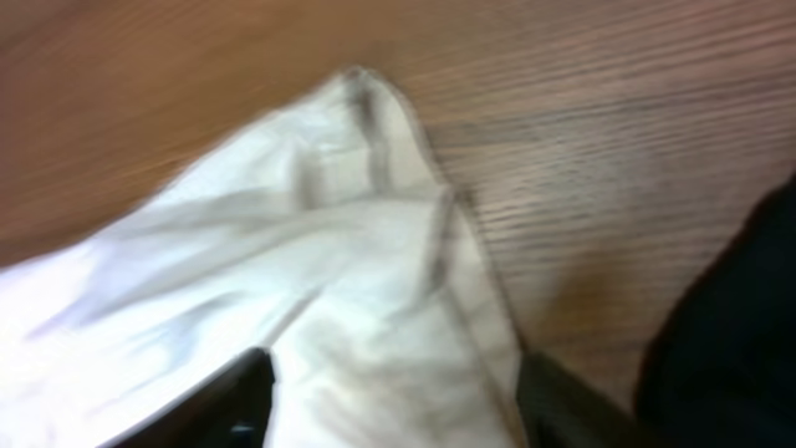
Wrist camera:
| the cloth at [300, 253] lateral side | Left |
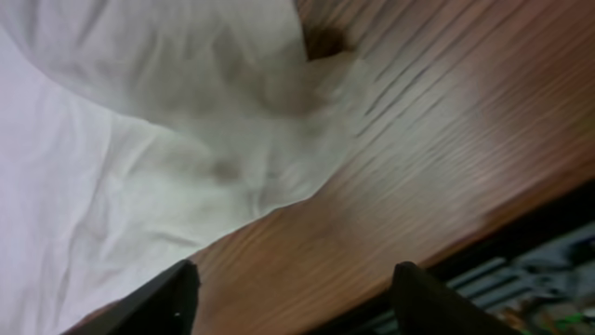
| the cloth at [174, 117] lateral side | Left |
